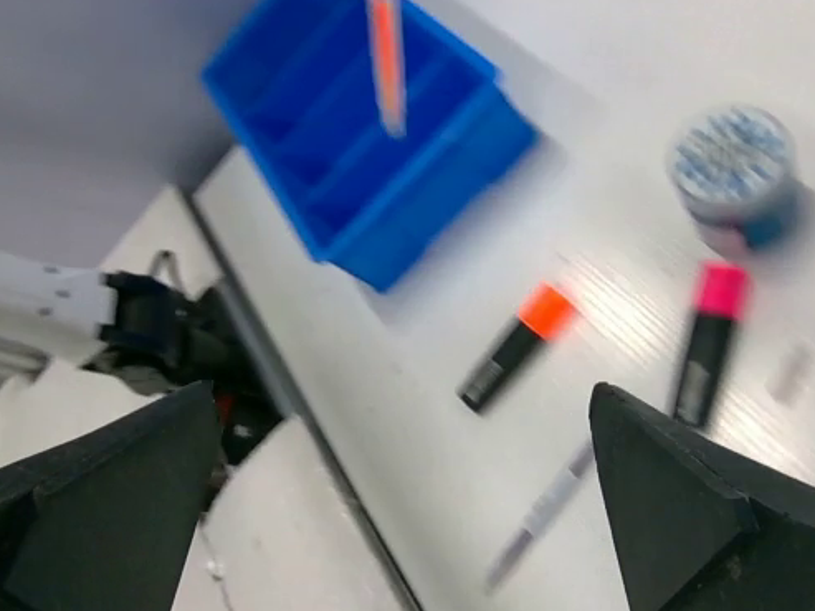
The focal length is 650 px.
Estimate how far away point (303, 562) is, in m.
0.511
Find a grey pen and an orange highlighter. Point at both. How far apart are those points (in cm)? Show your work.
Grey pen: at (562, 489), depth ~ 42.6 cm
Orange highlighter: at (548, 312), depth ~ 46.0 cm
Gap in the image plane ~ 11.7 cm
Depth gap = 46.0 - 42.6 = 3.4 cm
Straight-line distance = sqrt(gap in the image plane**2 + depth gap**2) = sqrt(11.7**2 + 3.4**2) = 12.2 cm
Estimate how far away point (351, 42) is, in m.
0.660
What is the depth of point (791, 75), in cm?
43.3
